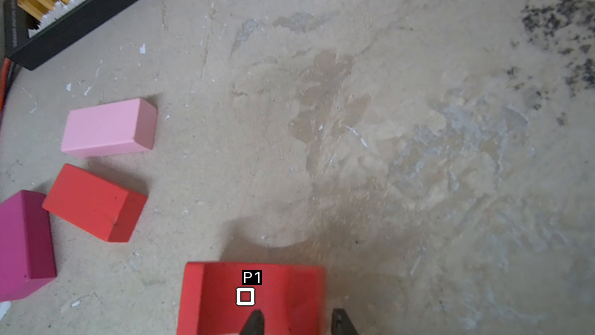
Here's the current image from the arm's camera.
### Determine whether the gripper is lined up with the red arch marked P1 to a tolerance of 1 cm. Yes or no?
no

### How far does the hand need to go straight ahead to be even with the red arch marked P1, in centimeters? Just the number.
1.7

